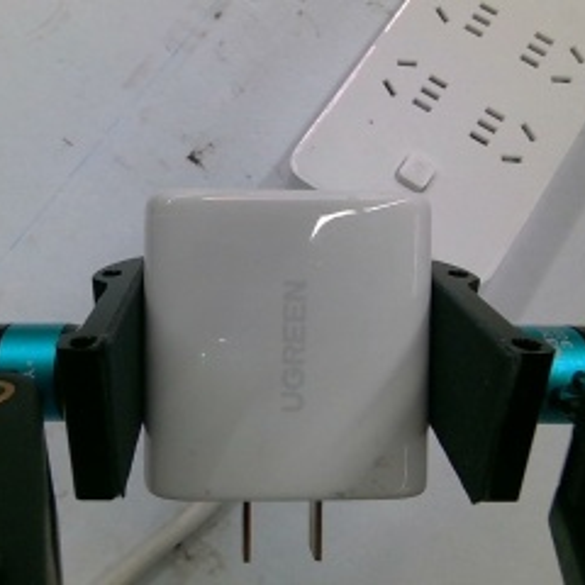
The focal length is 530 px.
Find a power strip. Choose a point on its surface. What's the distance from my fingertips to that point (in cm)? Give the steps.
Where the fingertips would meet: at (276, 327), depth: about 11.4 cm
Power strip: at (457, 115), depth: about 20.4 cm
Forward = object depth - fingertip depth = 20.4 - 11.4 = 9.0 cm
Right of the fingertips: about 7.8 cm
Down from the fingertips: about -7.6 cm
Total distance = sqrt(forward^2 + right^2 + down^2) = sqrt(9.0^2 + 7.8^2 + (-7.6)^2) = 14.1 cm
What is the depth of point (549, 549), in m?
0.193
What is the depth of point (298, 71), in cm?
24.4
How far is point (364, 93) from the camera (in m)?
0.207
